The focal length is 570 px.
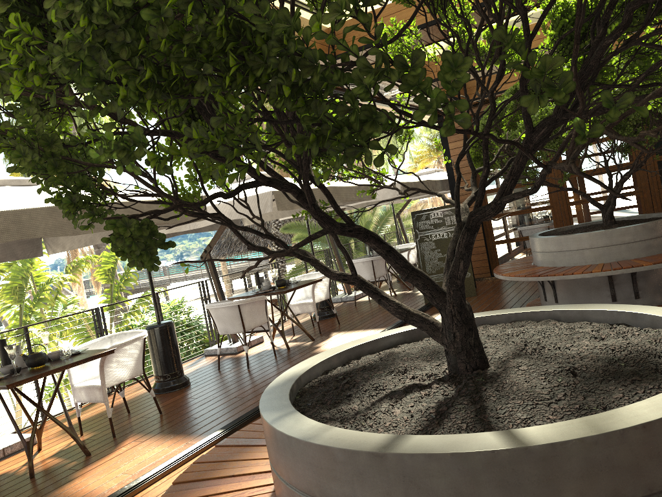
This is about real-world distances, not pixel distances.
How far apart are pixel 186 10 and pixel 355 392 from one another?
151cm

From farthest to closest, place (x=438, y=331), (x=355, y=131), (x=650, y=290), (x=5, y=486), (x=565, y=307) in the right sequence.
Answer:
(x=650, y=290), (x=5, y=486), (x=565, y=307), (x=438, y=331), (x=355, y=131)

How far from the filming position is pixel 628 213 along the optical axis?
8903 millimetres

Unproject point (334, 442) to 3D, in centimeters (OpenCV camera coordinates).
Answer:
(1, 53, 149)

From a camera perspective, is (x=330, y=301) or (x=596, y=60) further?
(x=330, y=301)

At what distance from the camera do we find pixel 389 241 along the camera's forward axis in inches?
656

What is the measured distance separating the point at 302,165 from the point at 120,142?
2.77 feet

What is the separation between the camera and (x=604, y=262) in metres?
5.82

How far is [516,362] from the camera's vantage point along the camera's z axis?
1.87 m

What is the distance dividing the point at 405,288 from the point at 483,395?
908cm

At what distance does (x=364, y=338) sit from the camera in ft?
8.96

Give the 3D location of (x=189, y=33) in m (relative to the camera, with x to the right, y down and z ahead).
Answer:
(-0.20, -0.29, 0.81)

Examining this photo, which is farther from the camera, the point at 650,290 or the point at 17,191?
the point at 650,290

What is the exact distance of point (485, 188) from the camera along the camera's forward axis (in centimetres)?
170

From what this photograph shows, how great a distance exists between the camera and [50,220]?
368 cm

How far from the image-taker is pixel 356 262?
31.2 feet

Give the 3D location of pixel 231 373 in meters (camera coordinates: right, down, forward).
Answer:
(-1.12, 1.51, 6.41)

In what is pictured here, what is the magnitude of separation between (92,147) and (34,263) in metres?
9.32

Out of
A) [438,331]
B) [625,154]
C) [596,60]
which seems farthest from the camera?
[625,154]

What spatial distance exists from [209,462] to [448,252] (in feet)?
4.37

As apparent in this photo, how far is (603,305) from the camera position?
2.48 m

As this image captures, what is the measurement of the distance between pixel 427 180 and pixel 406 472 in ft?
28.3
